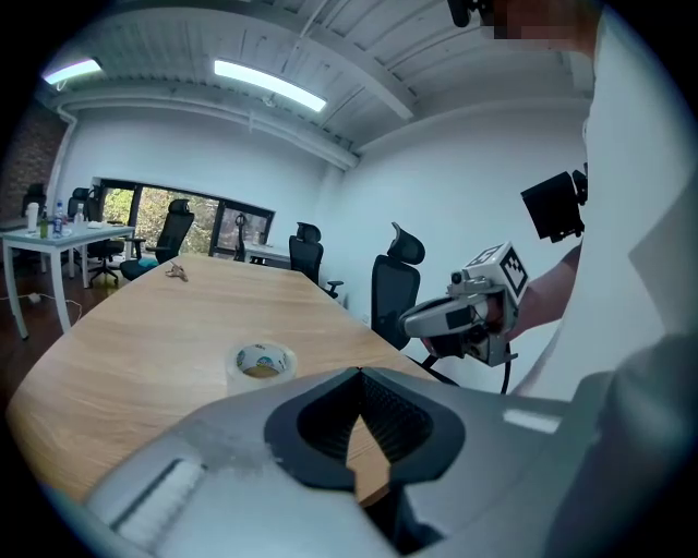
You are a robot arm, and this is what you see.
distance between the point at (254, 198) and the tape at pixel (262, 363) ... 2.8 m
distance between the point at (326, 165) and the point at (240, 183) ... 1.5 m
distance between the point at (350, 261) and the point at (278, 353) ... 1.8 m
distance between the point at (351, 262) and the point at (377, 240) ... 0.5 m
